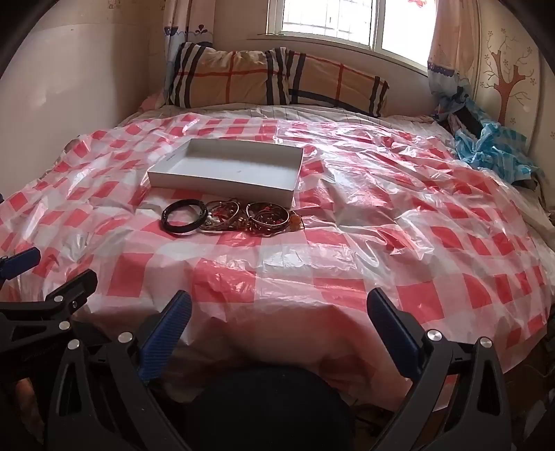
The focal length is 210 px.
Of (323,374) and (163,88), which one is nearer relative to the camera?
(323,374)

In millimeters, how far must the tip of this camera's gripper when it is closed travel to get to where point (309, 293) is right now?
61

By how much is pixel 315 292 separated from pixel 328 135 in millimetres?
615

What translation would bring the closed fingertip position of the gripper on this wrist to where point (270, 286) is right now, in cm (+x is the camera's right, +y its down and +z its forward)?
(-0.8, 0.9, 5.0)

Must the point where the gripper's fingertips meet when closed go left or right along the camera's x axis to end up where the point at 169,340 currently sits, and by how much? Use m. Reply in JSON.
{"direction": "left", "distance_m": 0.052}

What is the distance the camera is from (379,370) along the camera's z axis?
130mm

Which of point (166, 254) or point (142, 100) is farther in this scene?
point (142, 100)

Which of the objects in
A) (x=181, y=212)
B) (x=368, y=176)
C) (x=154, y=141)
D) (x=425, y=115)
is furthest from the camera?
(x=425, y=115)

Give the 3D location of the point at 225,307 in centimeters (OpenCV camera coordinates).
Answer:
(-4.2, 5.9, 15.8)

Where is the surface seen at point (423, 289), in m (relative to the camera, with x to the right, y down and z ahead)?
(0.176, 0.069, 0.211)

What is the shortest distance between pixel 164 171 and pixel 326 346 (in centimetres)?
44.4

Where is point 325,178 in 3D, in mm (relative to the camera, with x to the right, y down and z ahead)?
(90, -104, 393)

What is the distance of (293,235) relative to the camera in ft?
0.935

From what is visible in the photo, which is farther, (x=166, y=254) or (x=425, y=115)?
(x=425, y=115)

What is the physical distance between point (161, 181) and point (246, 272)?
11.07 inches

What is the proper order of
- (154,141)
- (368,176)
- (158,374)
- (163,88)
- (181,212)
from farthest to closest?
(163,88), (154,141), (368,176), (181,212), (158,374)

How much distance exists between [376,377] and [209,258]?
195 millimetres

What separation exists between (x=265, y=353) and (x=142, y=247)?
17.5 centimetres

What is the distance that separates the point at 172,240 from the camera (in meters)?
0.253

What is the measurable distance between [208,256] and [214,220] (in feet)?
0.303

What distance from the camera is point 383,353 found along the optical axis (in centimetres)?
13.1

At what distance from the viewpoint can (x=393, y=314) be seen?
0.084 m

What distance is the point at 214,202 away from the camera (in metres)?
0.338

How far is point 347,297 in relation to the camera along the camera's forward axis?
0.184 metres

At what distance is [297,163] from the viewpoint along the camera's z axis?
461 mm

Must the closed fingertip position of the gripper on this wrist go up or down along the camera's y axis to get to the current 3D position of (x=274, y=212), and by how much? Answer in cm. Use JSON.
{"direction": "up", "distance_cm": 6.7}

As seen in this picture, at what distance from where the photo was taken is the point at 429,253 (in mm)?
245
